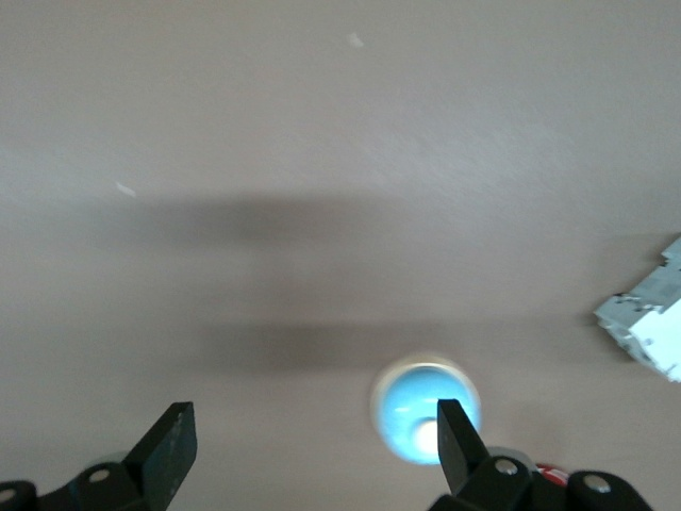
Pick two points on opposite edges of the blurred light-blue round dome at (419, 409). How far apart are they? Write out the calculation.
Physical span ≈ 6.5 cm
Edge pixels: (383, 440), (463, 373)
Span in the image = sqrt((463 - 383)^2 + (440 - 373)^2) = 104 px
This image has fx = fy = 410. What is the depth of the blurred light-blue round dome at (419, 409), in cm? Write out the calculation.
Depth = focal length * physical span / span in the image = 410 * 6.5 / 104 = 25.6 cm
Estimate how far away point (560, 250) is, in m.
0.25
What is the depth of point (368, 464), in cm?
27.4
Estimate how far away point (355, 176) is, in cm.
24.7
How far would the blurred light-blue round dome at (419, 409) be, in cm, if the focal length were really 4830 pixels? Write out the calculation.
Depth = focal length * physical span / span in the image = 4830 * 6.5 / 104 = 301.9 cm
